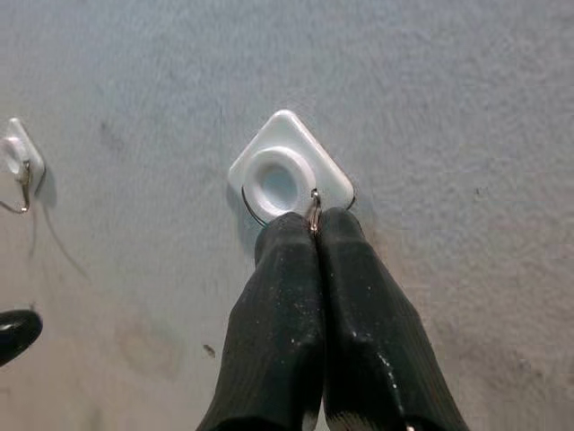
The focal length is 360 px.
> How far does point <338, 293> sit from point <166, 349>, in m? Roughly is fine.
0.19 metres.
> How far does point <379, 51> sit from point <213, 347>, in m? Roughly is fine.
0.16 metres.
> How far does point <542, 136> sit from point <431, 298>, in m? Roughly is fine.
0.06 metres.
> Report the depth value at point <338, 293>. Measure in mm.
65 millimetres.
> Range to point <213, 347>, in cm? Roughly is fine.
19 centimetres.
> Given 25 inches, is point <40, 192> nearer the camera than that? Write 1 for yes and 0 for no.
1
